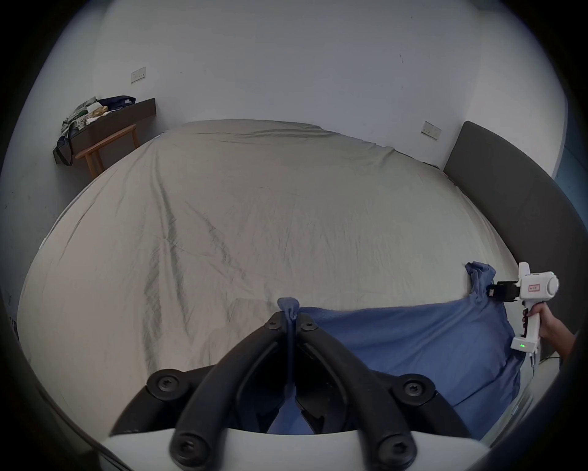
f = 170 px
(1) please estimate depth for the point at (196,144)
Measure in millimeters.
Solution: The camera is 577mm from the point at (196,144).
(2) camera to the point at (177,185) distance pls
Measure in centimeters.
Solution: About 37.0cm.
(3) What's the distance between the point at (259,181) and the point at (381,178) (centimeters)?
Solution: ~42.9cm
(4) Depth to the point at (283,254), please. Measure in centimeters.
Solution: About 27.5cm from the camera.
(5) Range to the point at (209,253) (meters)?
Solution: I'd estimate 0.255m.
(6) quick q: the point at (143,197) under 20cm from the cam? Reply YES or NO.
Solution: NO
